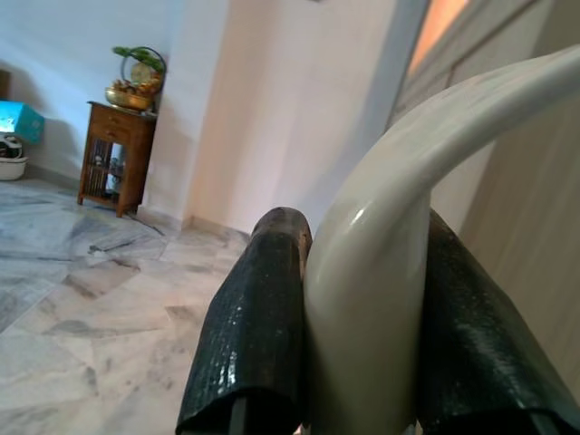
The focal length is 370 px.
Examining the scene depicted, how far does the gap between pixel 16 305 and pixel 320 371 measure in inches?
61.59

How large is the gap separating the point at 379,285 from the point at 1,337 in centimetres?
143.4

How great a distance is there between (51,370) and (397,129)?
1297 millimetres

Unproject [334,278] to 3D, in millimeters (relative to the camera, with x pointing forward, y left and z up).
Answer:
(57, -7, -10)

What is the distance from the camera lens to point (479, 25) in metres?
0.750

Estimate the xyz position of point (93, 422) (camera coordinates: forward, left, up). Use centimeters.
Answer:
(93.0, 50.2, -53.8)

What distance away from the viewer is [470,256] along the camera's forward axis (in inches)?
2.60

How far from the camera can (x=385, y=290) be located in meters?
0.056

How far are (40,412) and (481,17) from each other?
136.9cm

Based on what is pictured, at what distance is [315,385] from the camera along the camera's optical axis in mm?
62

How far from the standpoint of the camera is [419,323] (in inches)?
2.35

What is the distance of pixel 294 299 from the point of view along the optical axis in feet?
0.205

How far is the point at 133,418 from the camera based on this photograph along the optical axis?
3.184 feet

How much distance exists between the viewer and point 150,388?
108.0cm

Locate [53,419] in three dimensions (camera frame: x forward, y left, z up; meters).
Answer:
(0.912, 0.592, -0.517)

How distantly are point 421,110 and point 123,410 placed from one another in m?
1.173

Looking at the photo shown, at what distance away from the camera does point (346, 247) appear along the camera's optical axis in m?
0.056
